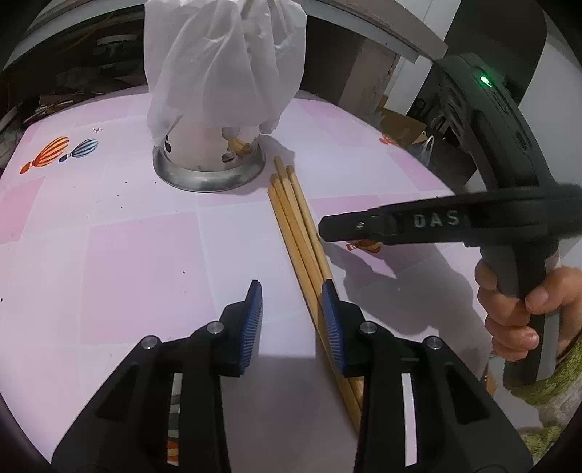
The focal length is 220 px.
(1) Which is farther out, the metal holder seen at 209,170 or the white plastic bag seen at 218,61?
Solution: metal holder
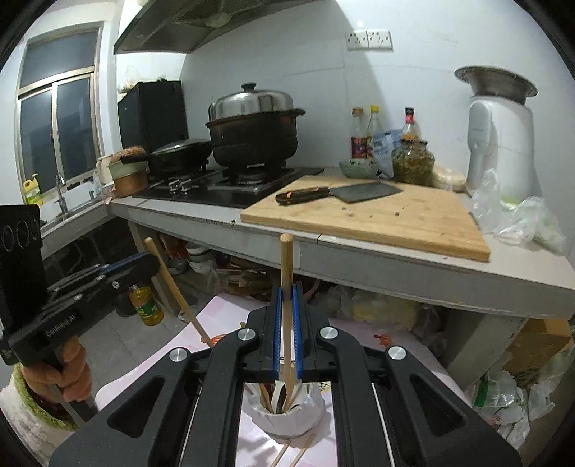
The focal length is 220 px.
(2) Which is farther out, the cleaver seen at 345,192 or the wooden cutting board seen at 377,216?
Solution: cleaver
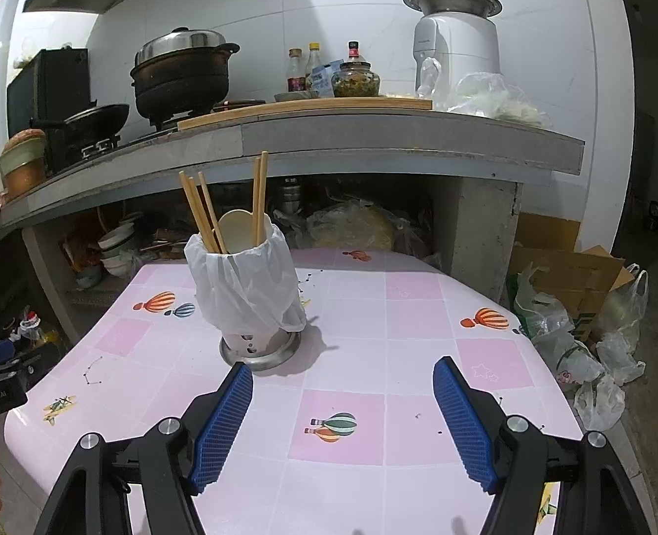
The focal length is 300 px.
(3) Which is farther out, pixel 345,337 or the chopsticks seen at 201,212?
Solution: pixel 345,337
